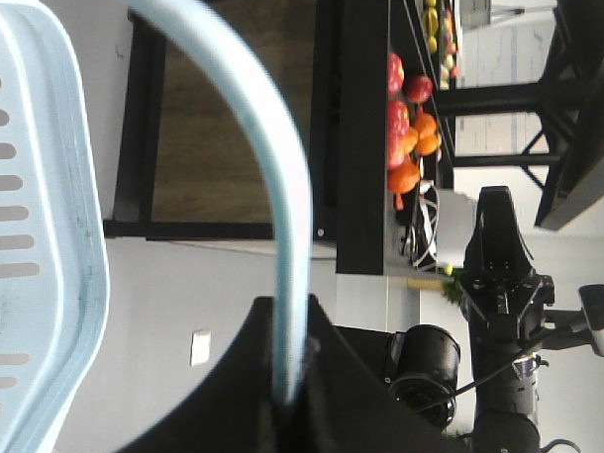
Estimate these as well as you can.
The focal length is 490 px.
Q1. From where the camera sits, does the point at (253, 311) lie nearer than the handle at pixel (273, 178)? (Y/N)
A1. N

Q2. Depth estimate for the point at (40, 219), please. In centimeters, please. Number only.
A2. 25

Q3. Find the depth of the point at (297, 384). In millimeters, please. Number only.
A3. 91

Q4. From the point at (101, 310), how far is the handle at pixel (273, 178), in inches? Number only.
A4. 9

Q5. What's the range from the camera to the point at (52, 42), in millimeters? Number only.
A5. 211

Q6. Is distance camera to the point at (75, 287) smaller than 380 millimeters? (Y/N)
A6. Y

